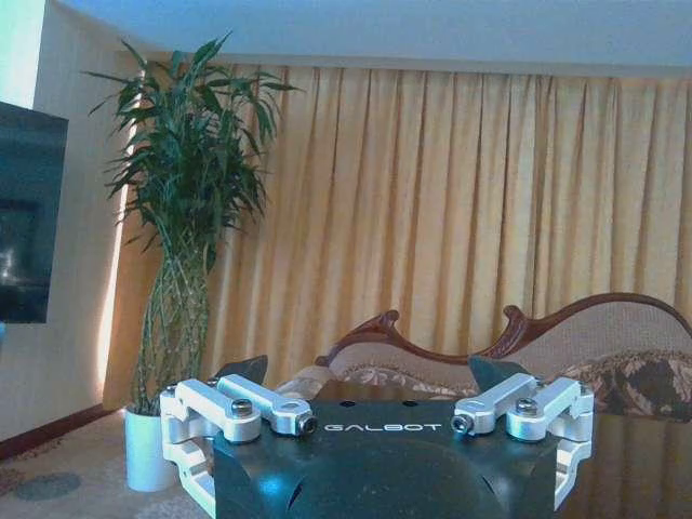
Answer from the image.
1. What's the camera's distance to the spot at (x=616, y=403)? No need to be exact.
1.6 m.
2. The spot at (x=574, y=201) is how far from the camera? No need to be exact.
2.5 m.
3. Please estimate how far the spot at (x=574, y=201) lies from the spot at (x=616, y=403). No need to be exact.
1.3 m.
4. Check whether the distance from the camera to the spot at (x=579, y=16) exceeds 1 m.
Yes.
